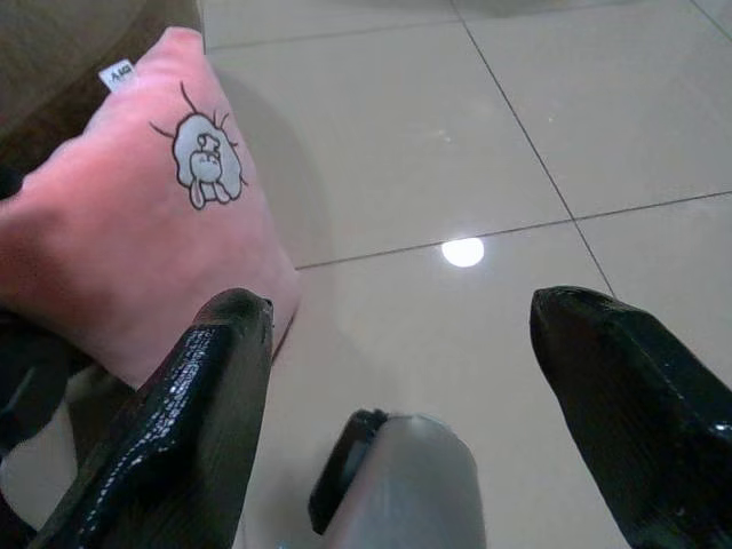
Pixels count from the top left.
Query: Quick one: depth of the pillow at pixel 149,229?
Result: 335 mm
Query: Who's farther from the camera here, the point at 108,237 or the point at 421,370?
Result: the point at 421,370
Query: Judging by depth only, is the point at 41,63 nearer to the viewer than the point at 343,379? (yes/no)
Result: yes
